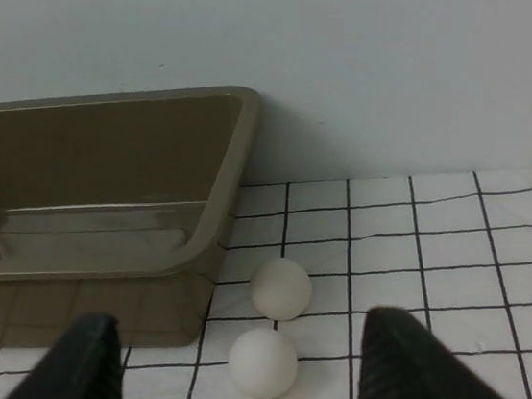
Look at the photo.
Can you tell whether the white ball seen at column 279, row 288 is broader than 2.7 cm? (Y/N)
Y
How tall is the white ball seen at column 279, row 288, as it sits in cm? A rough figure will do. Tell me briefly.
Its top is 3 cm up.
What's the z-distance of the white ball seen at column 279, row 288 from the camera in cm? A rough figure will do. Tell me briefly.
I'd say 55 cm.
